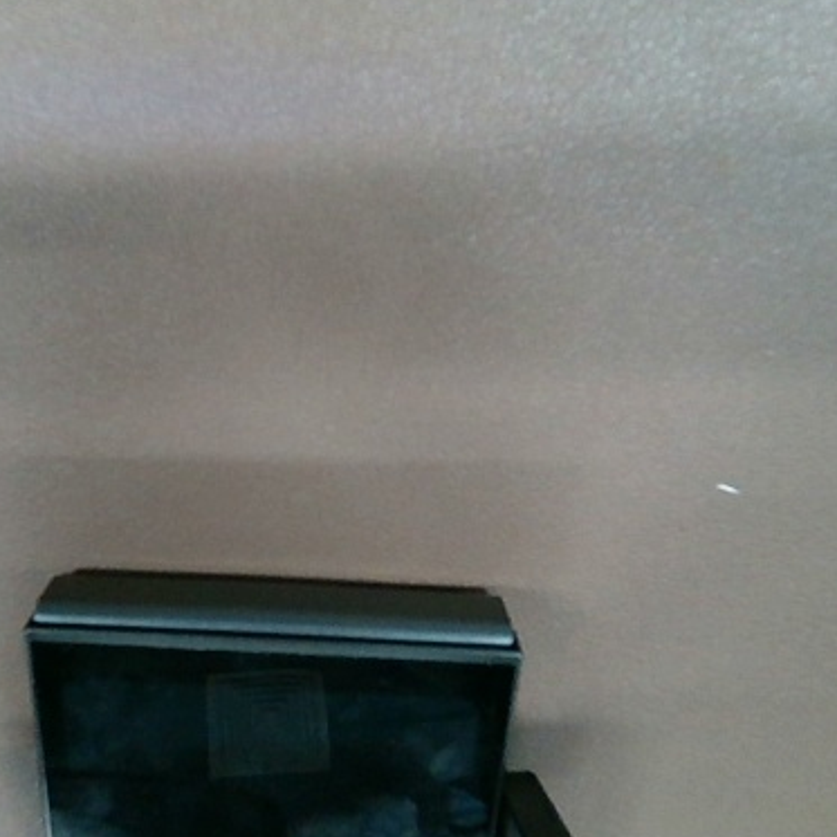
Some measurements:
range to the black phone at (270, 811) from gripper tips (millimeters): 29
